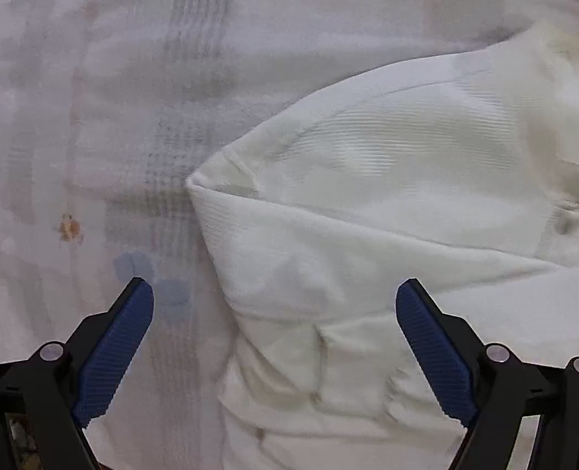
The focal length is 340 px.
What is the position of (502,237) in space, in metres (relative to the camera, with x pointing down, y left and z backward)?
(0.007, -0.155, -0.214)

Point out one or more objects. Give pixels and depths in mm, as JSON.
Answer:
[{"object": "cream-white button-front jacket", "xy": [413, 233], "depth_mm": 219}, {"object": "pale floral bedsheet", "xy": [96, 67], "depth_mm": 247}]

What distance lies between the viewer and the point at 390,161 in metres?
0.212

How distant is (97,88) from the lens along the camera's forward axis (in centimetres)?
25.2

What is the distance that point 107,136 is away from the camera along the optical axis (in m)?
0.262

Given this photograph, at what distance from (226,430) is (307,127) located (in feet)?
0.952

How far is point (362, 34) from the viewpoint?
0.206 m

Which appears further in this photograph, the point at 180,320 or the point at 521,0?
the point at 180,320

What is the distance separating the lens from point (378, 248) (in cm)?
22.3

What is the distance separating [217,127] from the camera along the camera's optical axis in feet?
0.792

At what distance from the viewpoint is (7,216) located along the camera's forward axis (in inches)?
12.53

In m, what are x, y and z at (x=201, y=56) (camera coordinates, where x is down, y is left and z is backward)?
(-0.136, 0.067, -0.229)

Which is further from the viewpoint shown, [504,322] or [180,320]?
[180,320]

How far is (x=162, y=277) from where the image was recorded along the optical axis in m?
0.286

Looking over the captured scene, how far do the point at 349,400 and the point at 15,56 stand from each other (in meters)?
0.504

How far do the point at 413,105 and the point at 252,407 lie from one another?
273 mm

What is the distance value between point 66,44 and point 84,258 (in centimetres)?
22.1
